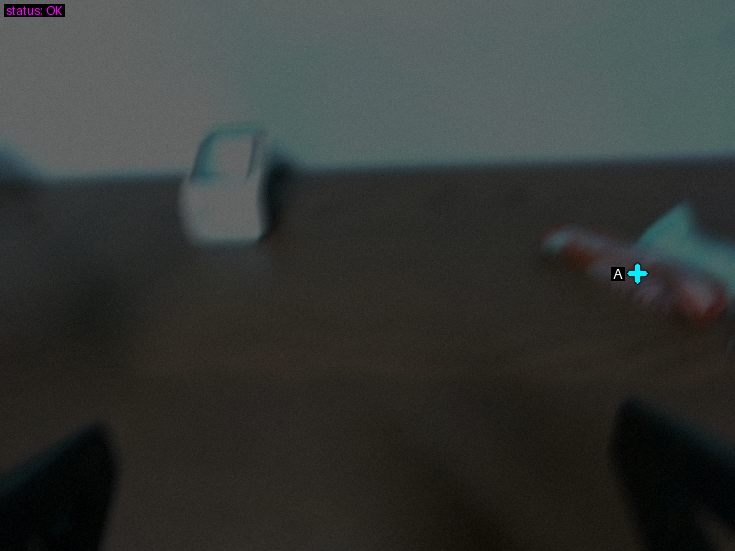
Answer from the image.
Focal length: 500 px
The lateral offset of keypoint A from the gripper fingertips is 24.5 cm to the right.
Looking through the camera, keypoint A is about 42.4 cm away.
